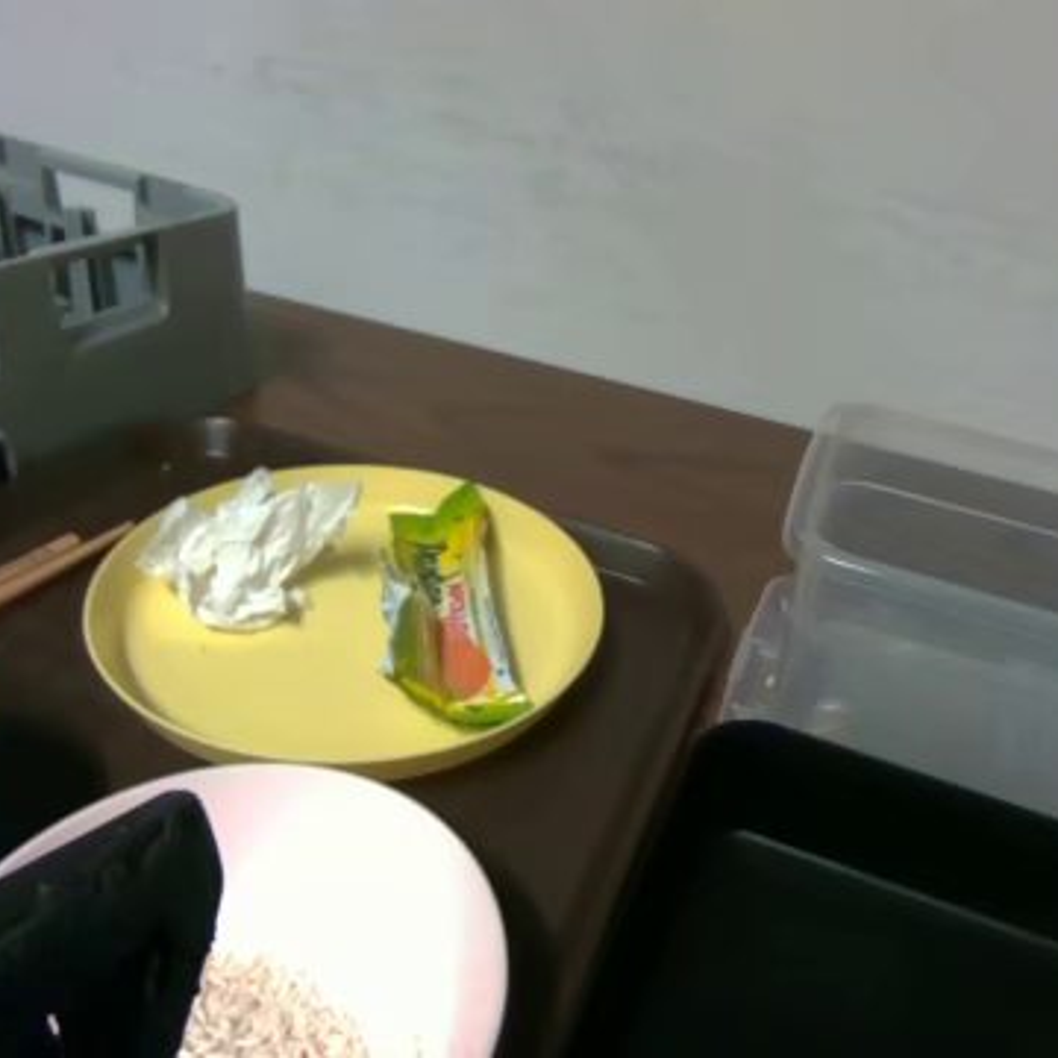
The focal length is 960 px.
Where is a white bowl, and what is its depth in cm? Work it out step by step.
Position in the image: (360, 894)
Opposite edges: (241, 954), (321, 768)
Size in the image = sqrt((321 - 241)**2 + (954 - 768)**2) = 202 px
Physical size ~ 5.0 cm
Depth = focal length * physical size / size in the image = 960 * 5.0 / 202 = 23.8 cm
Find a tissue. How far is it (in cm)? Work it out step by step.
Position in the image: (227, 553)
Opposite edges: (200, 620), (272, 486)
Size in the image = sqrt((272 - 200)**2 + (620 - 486)**2) = 152 px
Physical size ~ 5.9 cm
Depth = focal length * physical size / size in the image = 960 * 5.9 / 152 = 37.3 cm
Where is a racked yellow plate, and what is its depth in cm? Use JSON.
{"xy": [254, 695], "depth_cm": 32.6}
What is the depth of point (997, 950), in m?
0.293
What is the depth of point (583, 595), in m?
0.387
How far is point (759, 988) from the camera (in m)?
0.268
